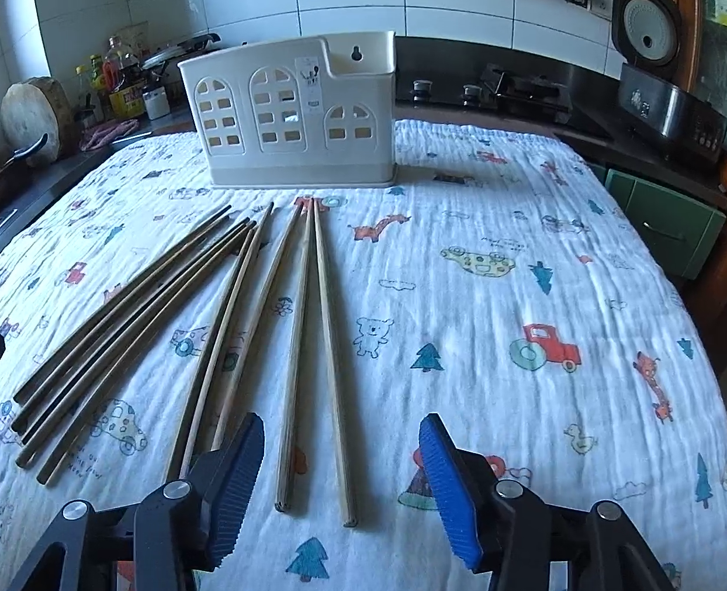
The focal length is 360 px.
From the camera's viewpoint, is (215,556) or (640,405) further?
(640,405)

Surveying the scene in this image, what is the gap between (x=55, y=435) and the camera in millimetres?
139

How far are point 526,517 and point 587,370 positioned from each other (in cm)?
13.9

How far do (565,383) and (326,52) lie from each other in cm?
27.7

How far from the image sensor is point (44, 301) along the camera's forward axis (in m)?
0.227

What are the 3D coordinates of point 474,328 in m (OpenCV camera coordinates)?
(0.062, 0.017, 0.192)

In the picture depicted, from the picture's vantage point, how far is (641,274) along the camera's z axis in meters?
0.225

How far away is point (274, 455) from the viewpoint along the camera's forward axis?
0.467 ft

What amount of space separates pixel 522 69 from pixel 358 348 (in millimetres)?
1109

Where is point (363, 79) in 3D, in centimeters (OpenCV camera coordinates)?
(0.3, -17.3, 25.2)

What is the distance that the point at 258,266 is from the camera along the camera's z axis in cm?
23.4

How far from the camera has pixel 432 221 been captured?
0.891ft

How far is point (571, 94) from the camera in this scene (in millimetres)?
866

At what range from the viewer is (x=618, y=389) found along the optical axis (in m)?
0.157

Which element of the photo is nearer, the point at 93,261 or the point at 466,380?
the point at 466,380

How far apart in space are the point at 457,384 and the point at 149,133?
842 millimetres

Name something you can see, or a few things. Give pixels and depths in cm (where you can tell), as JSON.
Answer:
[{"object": "wooden chopsticks", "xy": [297, 342], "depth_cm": 18.1}, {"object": "rice cooker", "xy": [661, 86]}, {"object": "white utensil holder", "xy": [290, 121], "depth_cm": 28.0}]

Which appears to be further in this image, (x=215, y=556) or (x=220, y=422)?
(x=220, y=422)
